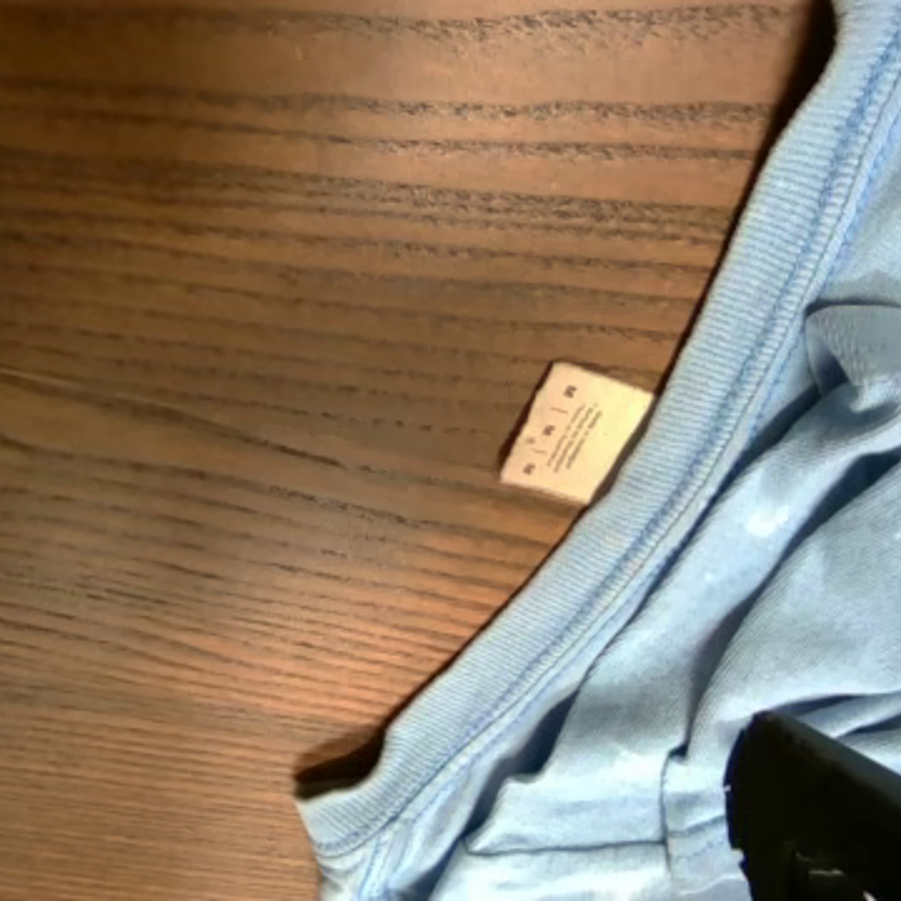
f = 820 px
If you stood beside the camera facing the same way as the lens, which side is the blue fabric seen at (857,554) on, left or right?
right
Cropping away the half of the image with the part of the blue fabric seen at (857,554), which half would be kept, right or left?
left
